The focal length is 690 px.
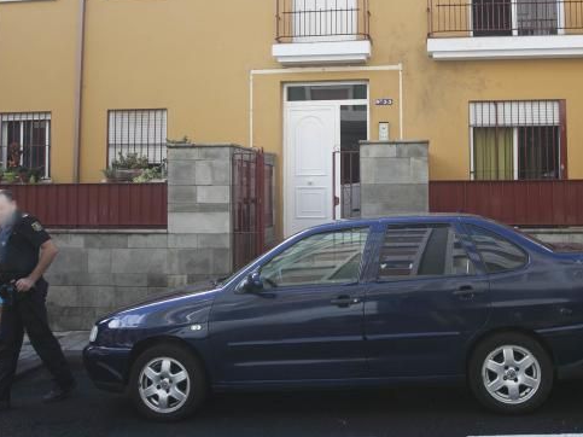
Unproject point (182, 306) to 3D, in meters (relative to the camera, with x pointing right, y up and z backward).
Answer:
(-0.86, -0.69, -5.43)

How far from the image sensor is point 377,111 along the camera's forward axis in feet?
35.8

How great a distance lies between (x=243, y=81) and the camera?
441 inches

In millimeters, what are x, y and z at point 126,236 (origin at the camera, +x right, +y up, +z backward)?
(-2198, -231, -9045)

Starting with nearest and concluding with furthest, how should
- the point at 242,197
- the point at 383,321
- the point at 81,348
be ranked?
the point at 383,321 < the point at 81,348 < the point at 242,197

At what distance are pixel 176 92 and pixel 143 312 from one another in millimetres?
6591

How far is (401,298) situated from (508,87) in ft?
21.4

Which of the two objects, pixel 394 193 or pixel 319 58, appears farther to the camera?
pixel 319 58

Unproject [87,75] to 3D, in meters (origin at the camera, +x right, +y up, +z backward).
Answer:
(-3.49, 2.45, -11.50)

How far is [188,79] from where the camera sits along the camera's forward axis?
11.3 metres

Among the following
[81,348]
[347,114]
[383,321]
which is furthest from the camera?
[347,114]

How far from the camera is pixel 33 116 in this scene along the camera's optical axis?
1170 centimetres

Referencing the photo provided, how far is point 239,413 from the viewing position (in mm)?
5601

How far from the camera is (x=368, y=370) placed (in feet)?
17.5

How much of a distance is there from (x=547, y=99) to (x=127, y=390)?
810 cm

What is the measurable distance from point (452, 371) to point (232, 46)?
24.4ft

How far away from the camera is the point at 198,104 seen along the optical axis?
11294 mm

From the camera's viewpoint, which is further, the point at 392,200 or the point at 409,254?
the point at 392,200

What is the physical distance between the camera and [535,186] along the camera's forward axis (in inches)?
361

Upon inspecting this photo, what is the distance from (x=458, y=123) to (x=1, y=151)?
7.72 meters

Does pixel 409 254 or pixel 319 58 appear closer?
pixel 409 254

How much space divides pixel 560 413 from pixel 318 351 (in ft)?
6.25

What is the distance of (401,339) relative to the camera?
532 cm
